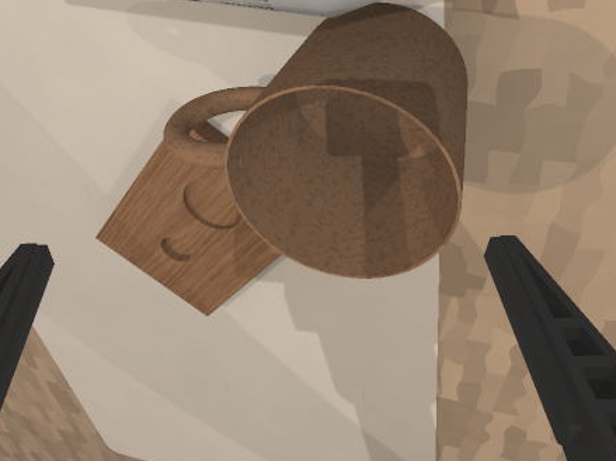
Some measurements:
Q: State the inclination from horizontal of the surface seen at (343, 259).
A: approx. 89 deg
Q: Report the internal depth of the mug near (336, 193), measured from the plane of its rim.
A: approx. 7 centimeters
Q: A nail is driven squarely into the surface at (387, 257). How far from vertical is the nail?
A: approx. 88 deg
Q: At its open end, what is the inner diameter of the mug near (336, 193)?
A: approx. 8 centimeters
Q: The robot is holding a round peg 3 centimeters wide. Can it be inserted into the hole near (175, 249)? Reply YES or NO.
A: NO
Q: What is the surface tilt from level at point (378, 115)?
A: approx. 0 deg
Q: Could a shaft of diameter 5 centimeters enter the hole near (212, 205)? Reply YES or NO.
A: NO
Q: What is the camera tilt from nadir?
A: approx. 46 deg
